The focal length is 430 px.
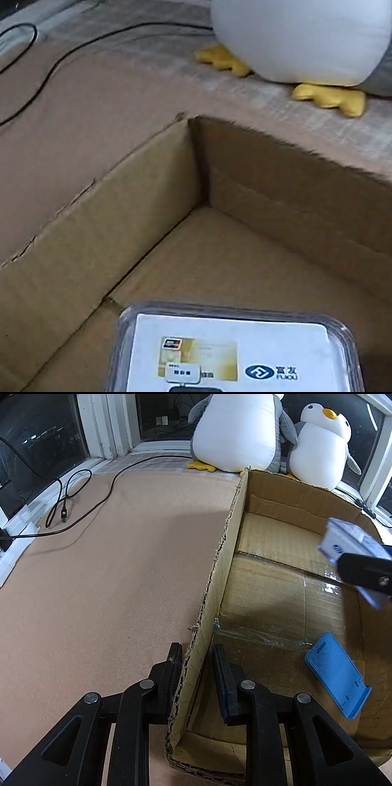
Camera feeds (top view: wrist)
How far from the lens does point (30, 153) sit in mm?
323

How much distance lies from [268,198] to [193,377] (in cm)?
13.5

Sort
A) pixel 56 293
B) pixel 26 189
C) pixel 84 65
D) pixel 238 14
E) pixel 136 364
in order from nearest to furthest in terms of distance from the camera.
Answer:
1. pixel 136 364
2. pixel 56 293
3. pixel 26 189
4. pixel 238 14
5. pixel 84 65

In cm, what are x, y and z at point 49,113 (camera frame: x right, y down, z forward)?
(-12.9, -7.7, 36.0)

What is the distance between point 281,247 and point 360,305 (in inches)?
2.04

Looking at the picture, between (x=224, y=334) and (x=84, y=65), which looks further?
(x=84, y=65)

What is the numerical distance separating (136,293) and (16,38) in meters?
0.440

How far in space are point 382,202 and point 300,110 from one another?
16.3 cm

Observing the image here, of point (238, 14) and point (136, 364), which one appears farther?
point (238, 14)

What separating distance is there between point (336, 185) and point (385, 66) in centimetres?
16.8

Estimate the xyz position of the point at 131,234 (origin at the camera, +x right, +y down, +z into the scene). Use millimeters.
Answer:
(-33, 19, 217)

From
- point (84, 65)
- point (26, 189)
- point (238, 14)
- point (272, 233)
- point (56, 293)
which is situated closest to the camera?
point (56, 293)

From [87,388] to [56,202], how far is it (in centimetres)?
13.5

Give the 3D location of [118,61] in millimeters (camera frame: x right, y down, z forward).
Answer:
(-77, -135, 408)

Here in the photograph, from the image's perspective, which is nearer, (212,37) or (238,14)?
(238,14)

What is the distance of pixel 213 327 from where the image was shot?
10.4 cm

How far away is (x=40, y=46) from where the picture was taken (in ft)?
1.560

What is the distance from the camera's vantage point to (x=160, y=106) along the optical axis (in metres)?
0.338

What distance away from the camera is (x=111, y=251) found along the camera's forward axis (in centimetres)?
21.0

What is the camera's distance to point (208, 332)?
0.103 metres

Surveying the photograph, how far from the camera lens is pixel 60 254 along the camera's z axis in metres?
0.185

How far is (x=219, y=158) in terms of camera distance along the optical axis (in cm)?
22.7

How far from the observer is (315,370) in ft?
0.315
